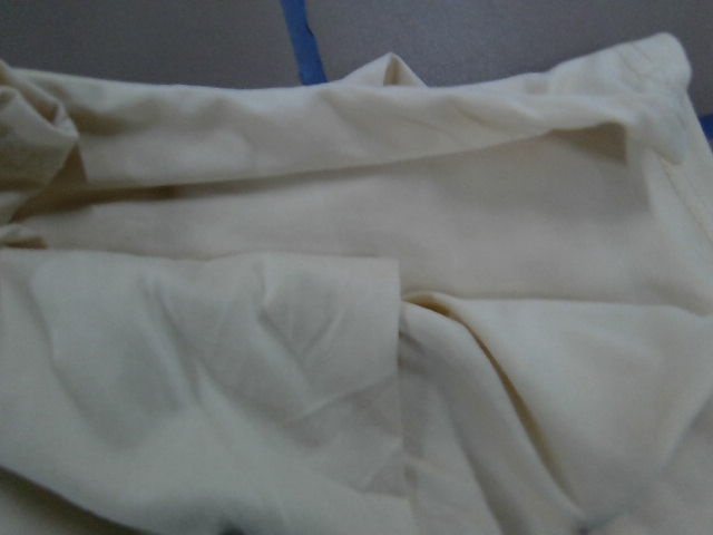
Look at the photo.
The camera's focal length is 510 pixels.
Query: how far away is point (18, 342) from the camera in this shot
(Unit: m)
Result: 0.132 m
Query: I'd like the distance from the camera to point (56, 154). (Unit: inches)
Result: 6.4 in
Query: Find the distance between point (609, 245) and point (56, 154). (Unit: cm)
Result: 19.1 cm
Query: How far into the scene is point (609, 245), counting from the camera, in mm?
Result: 189 mm
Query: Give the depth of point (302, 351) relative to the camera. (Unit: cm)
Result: 15.9 cm
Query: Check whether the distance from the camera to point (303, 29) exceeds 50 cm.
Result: No
